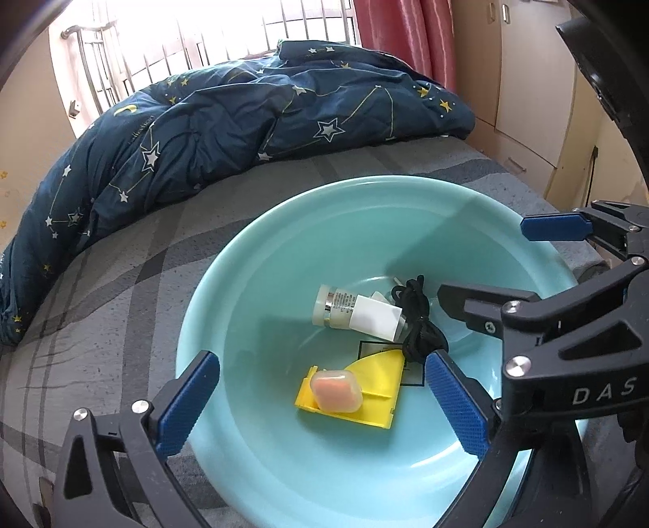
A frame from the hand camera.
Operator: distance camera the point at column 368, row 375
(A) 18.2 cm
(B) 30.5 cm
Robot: A
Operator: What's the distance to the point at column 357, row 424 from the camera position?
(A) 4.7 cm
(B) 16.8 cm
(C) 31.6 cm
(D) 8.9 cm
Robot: B
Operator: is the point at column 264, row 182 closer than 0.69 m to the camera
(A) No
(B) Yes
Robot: B
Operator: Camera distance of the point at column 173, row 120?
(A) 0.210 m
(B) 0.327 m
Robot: B
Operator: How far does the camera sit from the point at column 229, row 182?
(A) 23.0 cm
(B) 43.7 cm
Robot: B
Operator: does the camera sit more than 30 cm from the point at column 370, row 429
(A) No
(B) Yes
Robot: A
